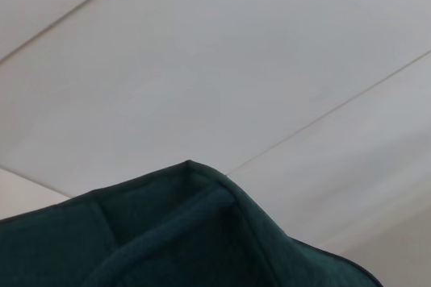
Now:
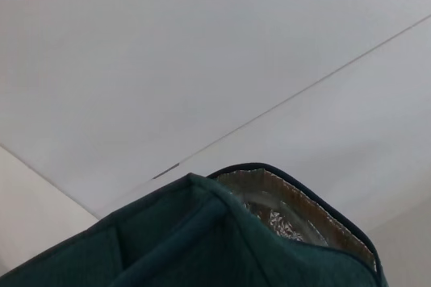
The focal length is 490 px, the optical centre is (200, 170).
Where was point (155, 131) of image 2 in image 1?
[196, 152]
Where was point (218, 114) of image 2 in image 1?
[263, 128]
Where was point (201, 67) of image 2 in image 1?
[243, 90]
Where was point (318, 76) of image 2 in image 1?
[376, 80]
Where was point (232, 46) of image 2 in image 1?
[276, 66]
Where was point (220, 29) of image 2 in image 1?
[263, 52]
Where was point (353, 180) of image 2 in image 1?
[416, 166]
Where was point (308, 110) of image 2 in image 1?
[365, 111]
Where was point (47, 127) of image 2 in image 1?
[83, 163]
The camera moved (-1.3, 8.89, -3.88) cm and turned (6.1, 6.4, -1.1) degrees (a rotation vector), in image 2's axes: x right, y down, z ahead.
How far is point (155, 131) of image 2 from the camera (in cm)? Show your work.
Same point in image 1: (196, 152)
Lens distortion: small
Corrected for the turn = (196, 152) rotated by (-6.1, -6.4, 1.1) degrees = (141, 204)
Parallax in y = 204 − 131 = 73 px
Pixels from centre = 204 − 170 = 34 px
Depth = (focal length × move down − pixels from centre × move ahead) / parallax = (490 × 8.89 − 34 × (-3.88)) / 73 = (4356.1 − (-131.92)) / 73 = 4488.02 / 73 = 61.5 cm
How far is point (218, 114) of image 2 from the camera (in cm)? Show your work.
Same point in image 1: (263, 128)
Lens distortion: small
Corrected for the turn = (263, 128) rotated by (-6.1, -6.4, 1.1) degrees = (208, 181)
Parallax in y = 181 − 114 = 67 px
Pixels from centre = 181 − 170 = 11 px
Depth = (focal length × move down − pixels from centre × move ahead) / parallax = (490 × 8.89 − 11 × (-3.88)) / 67 = (4356.1 − (-42.68)) / 67 = 4398.78 / 67 = 65.7 cm
